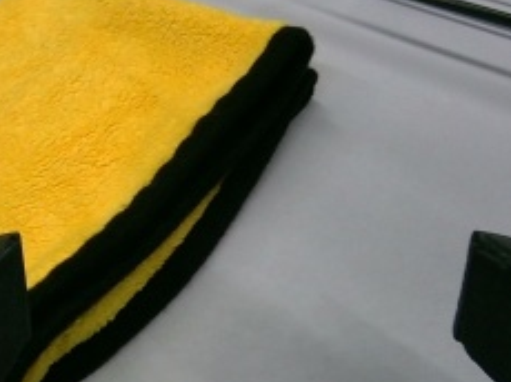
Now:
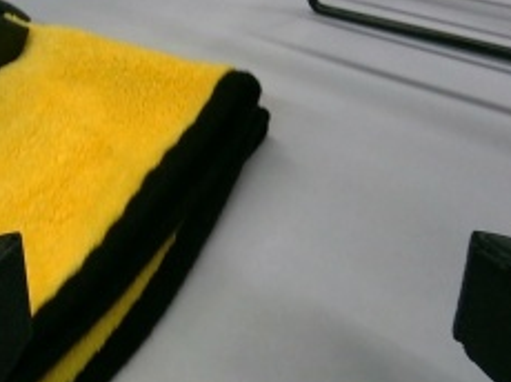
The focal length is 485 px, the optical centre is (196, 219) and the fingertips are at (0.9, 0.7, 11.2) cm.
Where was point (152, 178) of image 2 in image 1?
[204, 125]
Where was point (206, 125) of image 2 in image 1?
[258, 78]
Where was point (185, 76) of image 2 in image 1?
[236, 31]
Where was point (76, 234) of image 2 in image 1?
[122, 176]
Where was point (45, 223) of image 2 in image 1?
[88, 166]
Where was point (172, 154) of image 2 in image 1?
[224, 103]
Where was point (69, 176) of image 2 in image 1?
[114, 122]
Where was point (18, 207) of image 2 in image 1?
[61, 149]
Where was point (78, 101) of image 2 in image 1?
[123, 50]
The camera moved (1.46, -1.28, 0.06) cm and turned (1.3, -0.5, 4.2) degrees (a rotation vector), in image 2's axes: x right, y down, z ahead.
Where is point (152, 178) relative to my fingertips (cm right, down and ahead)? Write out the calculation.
In image 1: (204, 125)
Lens distortion: small
With the camera's turn undone = (204, 125) rotated by (-1.3, 0.5, -4.2) degrees = (202, 136)
Disparity in x = 202 - 152 = 50 px
Pixels from centre = 202 - 196 = 6 px
Depth = (focal length * move right - pixels from centre * move ahead) / disparity = (485 * 1.46 - 6 * 0.06) / 50 = (708.1 - 0.36) / 50 = 707.74 / 50 = 14.2 cm
Right of the camera = (x - centre x) * depth / focal length = (152 - 196) * 14.2 / 485 = -1.3 cm
Down from the camera = (y - centre y) * depth / focal length = (178 - 219) * 14.2 / 485 = -1.2 cm
From the fingertips = (right, down, depth) - fingertips = (-1.3, -1.2, 14.2) - (0.9, 0.7, 11.2) = (-2.2, -1.9, 3.0) cm
Is that point where the fingertips would close? no
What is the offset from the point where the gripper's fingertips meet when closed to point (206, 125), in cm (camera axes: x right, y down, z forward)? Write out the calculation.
In image 1: (258, 78)
Lens distortion: small
With the camera's turn undone = (258, 78) rotated by (-1.3, 0.5, -4.2) degrees = (252, 85)
Disparity in x = 252 - 206 = 46 px
Pixels from centre = 252 - 196 = 56 px
Depth = (focal length * move right - pixels from centre * move ahead) / disparity = (485 * 1.46 - 56 * 0.06) / 46 = (708.1 - 3.36) / 46 = 704.74 / 46 = 15.3 cm
Right of the camera = (x - centre x) * depth / focal length = (206 - 196) * 15.3 / 485 = 0.3 cm
Down from the camera = (y - centre y) * depth / focal length = (125 - 219) * 15.3 / 485 = -3.0 cm
From the fingertips = (right, down, depth) - fingertips = (0.3, -3.0, 15.3) - (0.9, 0.7, 11.2) = (-0.6, -3.7, 4.1) cm
Is that point where the fingertips would close? no
